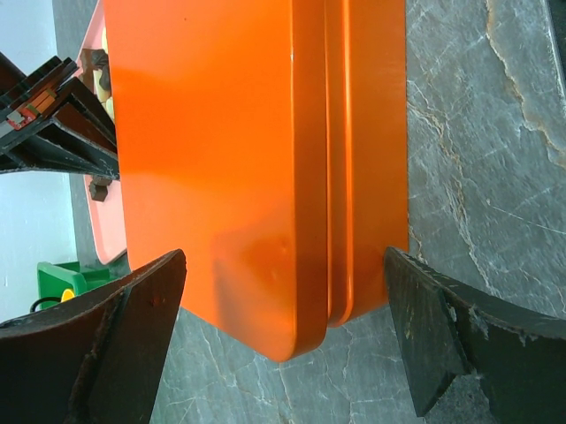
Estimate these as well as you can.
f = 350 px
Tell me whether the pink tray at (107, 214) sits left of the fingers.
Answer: Yes
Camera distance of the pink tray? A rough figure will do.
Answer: About 48 centimeters
